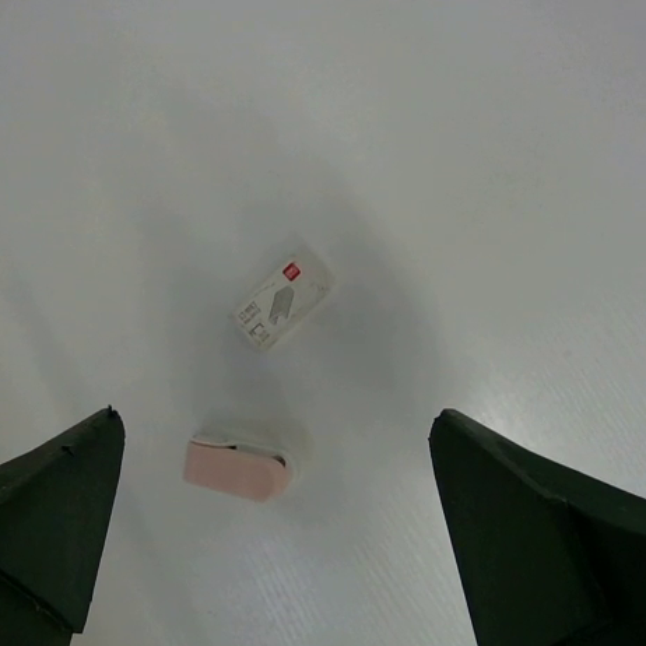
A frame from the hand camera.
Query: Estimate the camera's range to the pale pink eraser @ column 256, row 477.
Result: Approximately 29.9 centimeters.
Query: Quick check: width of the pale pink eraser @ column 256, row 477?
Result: Around 2.3 centimeters, I'd say.
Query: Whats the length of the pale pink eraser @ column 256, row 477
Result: It's about 6.1 centimeters long.
